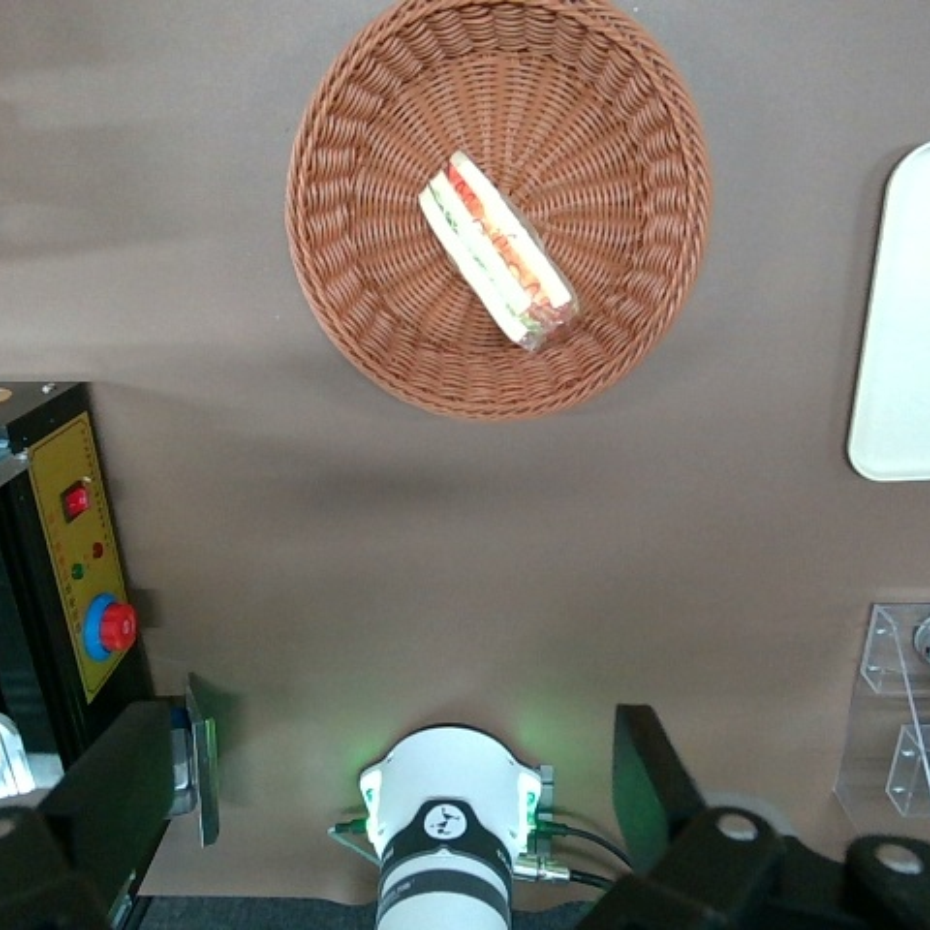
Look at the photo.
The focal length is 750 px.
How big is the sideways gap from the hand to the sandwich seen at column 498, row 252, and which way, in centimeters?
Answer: Right: 4 cm.
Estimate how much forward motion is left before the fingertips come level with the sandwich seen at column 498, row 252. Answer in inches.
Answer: 14 in.
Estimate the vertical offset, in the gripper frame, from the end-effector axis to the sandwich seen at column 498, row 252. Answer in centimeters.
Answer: Up: 14 cm.
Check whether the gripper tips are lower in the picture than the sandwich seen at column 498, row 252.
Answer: Yes.
